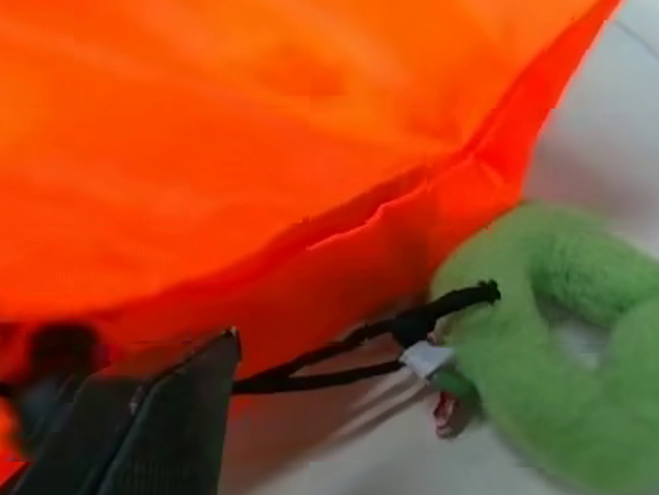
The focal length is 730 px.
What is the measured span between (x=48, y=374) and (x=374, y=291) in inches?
2.57

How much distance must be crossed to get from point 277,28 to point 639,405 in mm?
120

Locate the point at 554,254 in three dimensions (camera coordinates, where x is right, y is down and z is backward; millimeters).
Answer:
(49, 2, -154)

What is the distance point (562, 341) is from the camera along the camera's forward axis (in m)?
0.16

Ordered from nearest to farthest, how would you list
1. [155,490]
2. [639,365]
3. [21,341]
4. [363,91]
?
[155,490] < [21,341] < [639,365] < [363,91]

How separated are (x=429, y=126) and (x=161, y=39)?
6.9cm

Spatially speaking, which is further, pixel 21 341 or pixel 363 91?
pixel 363 91

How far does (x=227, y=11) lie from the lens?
7.27 inches

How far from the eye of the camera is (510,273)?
0.480 feet

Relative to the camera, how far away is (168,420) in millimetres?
75

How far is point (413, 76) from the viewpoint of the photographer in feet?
0.55

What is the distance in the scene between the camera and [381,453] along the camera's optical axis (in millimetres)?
134

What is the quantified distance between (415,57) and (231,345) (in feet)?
0.31

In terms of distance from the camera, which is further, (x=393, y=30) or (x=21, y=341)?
(x=393, y=30)

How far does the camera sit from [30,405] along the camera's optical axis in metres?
0.10

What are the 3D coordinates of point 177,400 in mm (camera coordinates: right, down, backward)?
(-16, 16, -79)

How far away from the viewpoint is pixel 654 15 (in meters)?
0.29

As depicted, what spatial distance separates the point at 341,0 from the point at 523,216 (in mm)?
67

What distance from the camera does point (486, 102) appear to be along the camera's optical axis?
0.15 meters

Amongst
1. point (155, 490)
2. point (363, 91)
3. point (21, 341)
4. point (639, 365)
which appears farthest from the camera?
point (363, 91)

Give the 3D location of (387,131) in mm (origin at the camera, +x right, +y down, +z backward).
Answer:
(13, -25, -162)

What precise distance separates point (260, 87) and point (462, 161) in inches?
2.10
